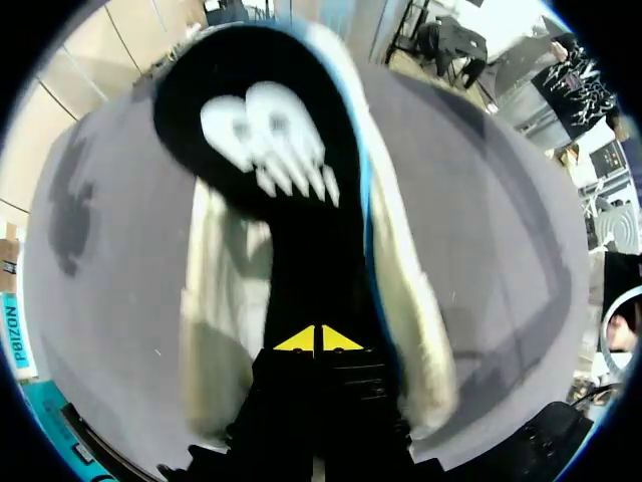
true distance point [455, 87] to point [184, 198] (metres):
0.392
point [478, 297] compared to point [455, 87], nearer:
point [478, 297]
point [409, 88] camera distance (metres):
0.194
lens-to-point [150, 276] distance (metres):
0.142
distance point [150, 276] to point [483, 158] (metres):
0.377
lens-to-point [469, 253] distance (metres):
0.163
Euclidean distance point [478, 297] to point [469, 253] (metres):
0.044
